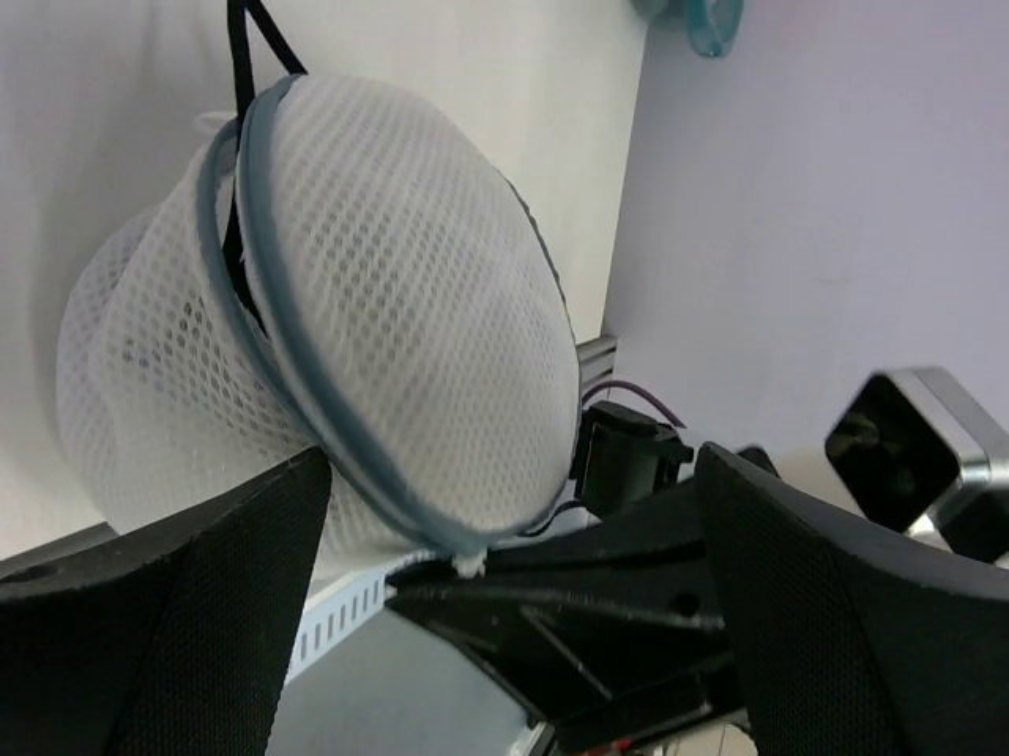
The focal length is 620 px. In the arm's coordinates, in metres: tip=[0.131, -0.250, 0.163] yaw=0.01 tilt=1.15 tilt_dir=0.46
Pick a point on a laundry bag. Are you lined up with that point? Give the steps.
Laundry bag: pixel (363, 315)
Going straight down, the gripper lands at: (94, 344)
Gap right in the image ≈ -0.004 m
Gap up in the image ≈ 0.032 m
Image right, in the arm's axes = (cos(yaw), sin(yaw)) = (cos(0.01), sin(0.01)) = (1.000, 0.010)
Image up, in the arm's axes = (-sin(yaw), cos(yaw)) = (-0.010, 1.000)
Move = gap right × image right + gap up × image up = -0.004 × (1.000, 0.010) + 0.032 × (-0.010, 1.000) = (-0.004, 0.032) m
New position = tip + move = (0.131, -0.250) + (-0.004, 0.032) = (0.127, -0.218) m
Length of the move = √((-0.004)² + 0.032²) = 0.032 m
Lined up (within 0.02 m)? 0.032 ≥ 0.02, so no
